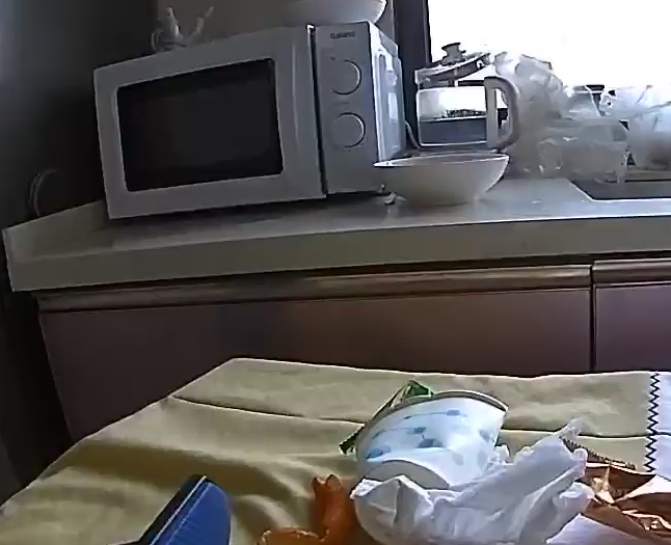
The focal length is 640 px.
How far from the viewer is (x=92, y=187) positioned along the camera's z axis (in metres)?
1.046

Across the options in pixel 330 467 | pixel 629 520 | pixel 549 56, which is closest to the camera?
pixel 629 520

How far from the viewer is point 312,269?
715 mm

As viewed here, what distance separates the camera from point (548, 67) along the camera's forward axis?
45.10 inches

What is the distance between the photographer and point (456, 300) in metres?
0.684

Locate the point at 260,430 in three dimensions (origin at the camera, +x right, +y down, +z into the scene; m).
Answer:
(-0.054, 0.106, 0.429)

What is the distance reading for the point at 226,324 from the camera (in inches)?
29.61

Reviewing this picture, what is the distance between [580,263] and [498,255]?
91 mm

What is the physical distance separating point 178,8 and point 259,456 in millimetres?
1069

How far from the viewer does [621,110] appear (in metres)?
1.072

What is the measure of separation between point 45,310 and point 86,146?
0.334 metres

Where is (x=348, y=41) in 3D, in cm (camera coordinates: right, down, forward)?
(0.8, -32.0, 85.0)

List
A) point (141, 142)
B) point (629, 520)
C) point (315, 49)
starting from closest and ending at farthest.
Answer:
point (629, 520) → point (315, 49) → point (141, 142)

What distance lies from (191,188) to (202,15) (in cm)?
42.0

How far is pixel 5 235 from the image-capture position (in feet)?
2.622

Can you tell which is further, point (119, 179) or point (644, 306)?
point (119, 179)

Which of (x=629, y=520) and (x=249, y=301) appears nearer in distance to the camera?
(x=629, y=520)

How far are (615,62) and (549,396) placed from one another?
41.13 inches

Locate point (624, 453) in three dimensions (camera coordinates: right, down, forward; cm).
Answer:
(16.6, 10.7, 33.5)

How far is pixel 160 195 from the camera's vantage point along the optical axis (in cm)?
95.7

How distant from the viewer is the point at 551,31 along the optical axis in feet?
4.001

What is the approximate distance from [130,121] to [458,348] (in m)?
0.620

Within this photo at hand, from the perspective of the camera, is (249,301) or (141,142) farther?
(141,142)
